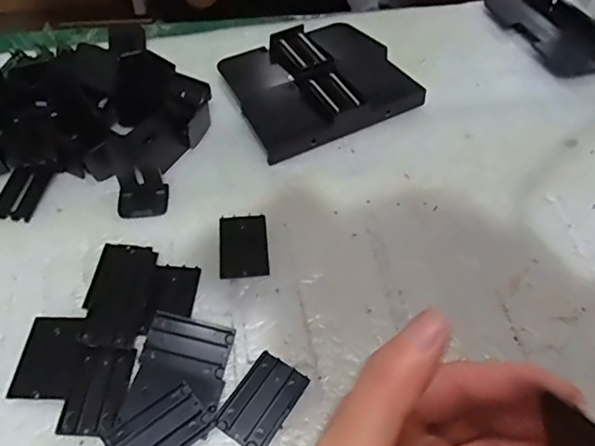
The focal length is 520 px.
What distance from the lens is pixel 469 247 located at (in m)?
0.40

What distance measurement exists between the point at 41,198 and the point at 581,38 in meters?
0.54

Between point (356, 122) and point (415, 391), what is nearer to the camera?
point (415, 391)

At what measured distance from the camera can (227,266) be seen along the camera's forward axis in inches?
15.12

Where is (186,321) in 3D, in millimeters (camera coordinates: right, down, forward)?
(-75, 66, 353)

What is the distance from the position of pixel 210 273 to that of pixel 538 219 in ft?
0.86

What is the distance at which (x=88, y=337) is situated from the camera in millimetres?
336

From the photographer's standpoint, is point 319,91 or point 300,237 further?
point 319,91

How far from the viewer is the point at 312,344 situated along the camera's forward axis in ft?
1.14

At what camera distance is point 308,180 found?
0.43m

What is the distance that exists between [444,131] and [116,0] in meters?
1.71

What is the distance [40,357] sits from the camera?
33.2cm

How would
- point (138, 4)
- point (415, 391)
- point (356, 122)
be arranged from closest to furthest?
point (415, 391) → point (356, 122) → point (138, 4)

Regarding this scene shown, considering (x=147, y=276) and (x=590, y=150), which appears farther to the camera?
(x=590, y=150)

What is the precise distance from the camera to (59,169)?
17.10 inches

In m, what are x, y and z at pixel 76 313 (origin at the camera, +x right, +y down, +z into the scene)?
(-0.148, 0.061, 0.352)

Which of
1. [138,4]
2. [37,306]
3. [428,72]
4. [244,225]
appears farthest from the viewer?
[138,4]

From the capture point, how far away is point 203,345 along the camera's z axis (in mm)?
340

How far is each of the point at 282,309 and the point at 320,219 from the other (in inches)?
3.36

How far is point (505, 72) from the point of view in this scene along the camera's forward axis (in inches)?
21.03

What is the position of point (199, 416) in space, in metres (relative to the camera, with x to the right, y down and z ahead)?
(-0.057, 0.114, 0.307)

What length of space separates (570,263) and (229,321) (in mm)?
257

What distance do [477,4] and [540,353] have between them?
0.43 meters
